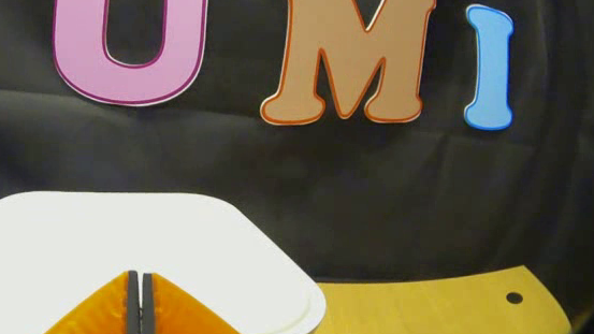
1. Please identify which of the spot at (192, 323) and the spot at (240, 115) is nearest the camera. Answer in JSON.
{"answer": "spot at (192, 323)"}
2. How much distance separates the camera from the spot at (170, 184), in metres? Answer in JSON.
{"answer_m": 0.551}
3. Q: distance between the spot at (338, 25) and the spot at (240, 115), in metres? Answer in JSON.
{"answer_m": 0.232}
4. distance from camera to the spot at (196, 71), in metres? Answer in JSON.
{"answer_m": 0.491}
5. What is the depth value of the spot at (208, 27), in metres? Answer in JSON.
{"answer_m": 0.474}
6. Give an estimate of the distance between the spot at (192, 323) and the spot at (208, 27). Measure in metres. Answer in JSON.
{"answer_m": 0.487}
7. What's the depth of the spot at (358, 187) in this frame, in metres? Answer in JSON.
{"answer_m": 0.633}
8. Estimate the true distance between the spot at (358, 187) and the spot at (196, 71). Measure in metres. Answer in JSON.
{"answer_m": 0.371}
